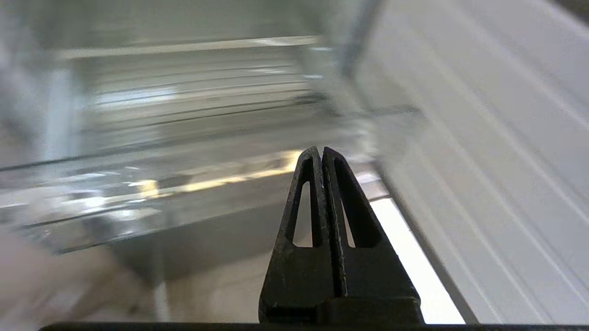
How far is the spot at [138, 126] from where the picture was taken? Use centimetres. 50.2
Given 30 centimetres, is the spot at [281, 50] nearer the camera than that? no
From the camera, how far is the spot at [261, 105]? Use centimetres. 56.8
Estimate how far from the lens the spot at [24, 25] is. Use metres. 0.397
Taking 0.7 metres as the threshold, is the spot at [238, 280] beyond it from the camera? yes
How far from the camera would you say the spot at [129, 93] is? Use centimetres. 48.7
